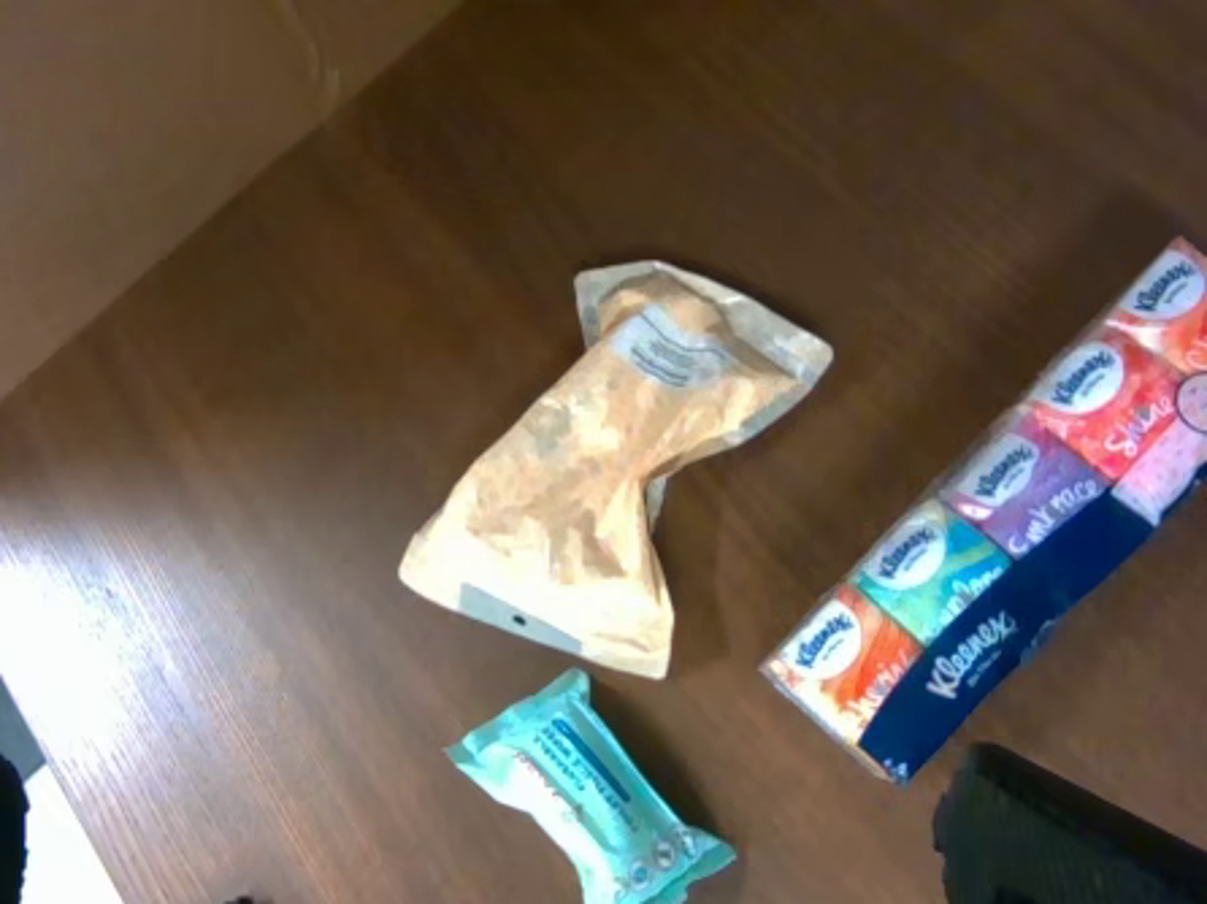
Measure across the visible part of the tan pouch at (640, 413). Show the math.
True size ~ 21.5 cm
Opposite edges: (522, 636), (710, 282)
Size in the image = sqrt((710 - 522)**2 + (636 - 282)**2) = 401 px
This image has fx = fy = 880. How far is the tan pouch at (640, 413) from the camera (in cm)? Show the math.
Distance = focal length * true size / size in the image = 880 * 21.5 / 401 = 47.2 cm
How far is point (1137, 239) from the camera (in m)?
0.44
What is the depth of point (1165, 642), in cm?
39.8
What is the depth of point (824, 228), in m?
0.48
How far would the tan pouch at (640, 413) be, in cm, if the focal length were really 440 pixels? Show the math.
Distance = focal length * true size / size in the image = 440 * 21.5 / 401 = 23.6 cm
